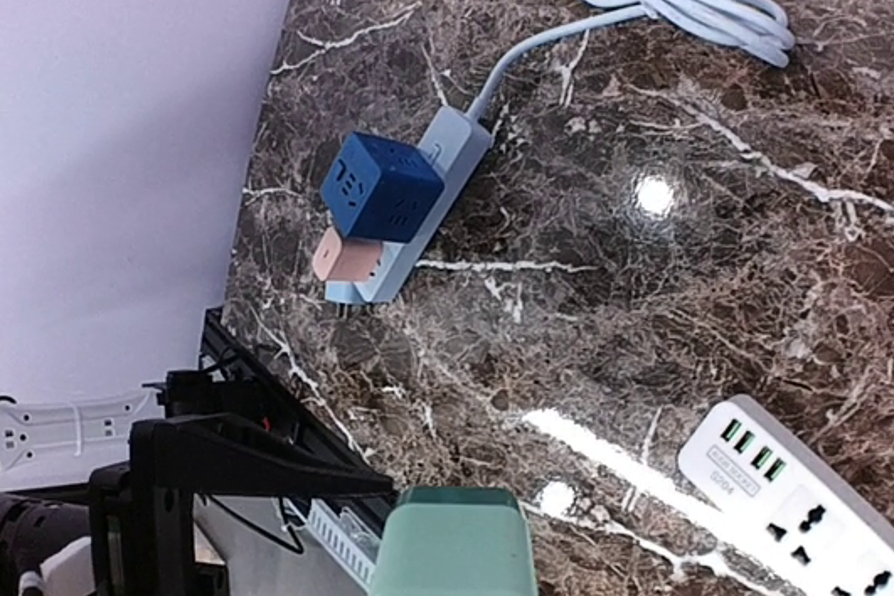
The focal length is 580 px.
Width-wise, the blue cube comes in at three inches.
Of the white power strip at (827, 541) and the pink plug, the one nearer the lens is the white power strip.
